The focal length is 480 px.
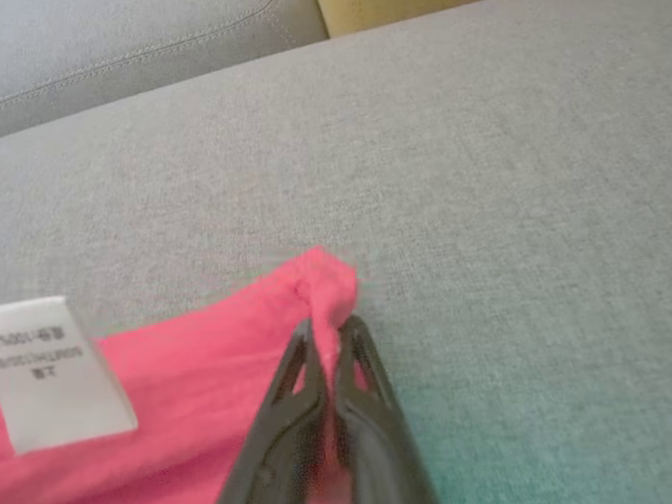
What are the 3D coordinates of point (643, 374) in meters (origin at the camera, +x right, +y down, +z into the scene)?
(0.090, 0.036, 0.138)

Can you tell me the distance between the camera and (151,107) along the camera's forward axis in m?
0.32

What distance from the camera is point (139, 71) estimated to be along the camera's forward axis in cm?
48.6

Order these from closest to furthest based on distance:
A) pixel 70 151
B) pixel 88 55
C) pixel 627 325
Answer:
pixel 627 325, pixel 70 151, pixel 88 55

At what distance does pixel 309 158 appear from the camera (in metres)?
0.23

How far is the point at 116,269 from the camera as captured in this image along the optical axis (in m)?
0.20

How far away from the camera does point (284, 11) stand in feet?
1.67

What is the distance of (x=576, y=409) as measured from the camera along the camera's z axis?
135 mm

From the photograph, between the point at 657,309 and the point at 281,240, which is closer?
the point at 657,309

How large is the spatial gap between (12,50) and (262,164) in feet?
1.47

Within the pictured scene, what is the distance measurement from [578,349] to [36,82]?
0.55 metres

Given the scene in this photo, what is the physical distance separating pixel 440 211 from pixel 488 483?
0.339 feet

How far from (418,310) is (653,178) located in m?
0.11

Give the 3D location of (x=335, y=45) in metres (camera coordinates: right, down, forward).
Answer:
(-0.001, -0.137, 0.330)

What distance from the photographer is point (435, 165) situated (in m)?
0.21

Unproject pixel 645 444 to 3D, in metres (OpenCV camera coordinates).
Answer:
(0.085, 0.052, 0.126)

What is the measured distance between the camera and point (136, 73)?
48.7cm

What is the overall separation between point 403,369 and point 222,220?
0.351ft

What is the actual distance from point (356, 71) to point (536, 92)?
10.2 centimetres

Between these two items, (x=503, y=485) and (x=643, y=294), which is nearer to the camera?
(x=503, y=485)

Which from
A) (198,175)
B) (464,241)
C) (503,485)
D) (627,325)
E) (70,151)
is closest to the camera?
(503,485)

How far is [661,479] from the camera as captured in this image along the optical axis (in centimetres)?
12.0

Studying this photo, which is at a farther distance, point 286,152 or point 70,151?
point 70,151
